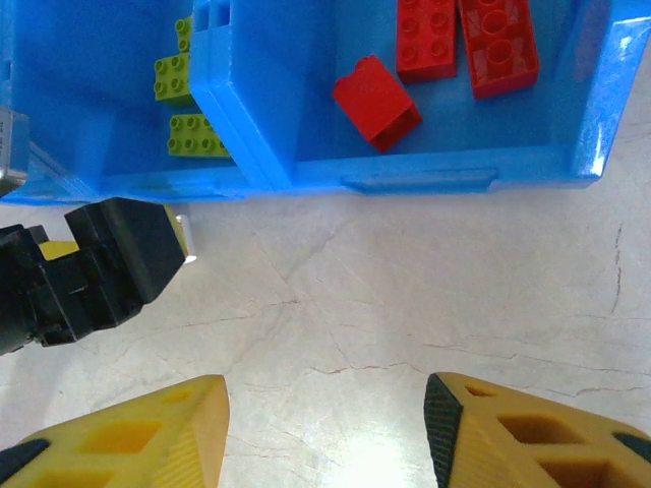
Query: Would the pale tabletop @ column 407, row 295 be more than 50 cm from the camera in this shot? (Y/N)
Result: N.
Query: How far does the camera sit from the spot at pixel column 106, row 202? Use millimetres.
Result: Somewhere near 202 mm.
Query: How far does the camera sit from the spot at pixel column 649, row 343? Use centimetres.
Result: Its depth is about 19.6 cm.
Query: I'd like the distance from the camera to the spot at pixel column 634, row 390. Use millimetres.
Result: I'd say 198 mm.
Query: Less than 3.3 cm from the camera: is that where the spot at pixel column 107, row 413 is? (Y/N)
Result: N.
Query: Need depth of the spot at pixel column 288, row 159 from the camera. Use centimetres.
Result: Depth: 20.6 cm.
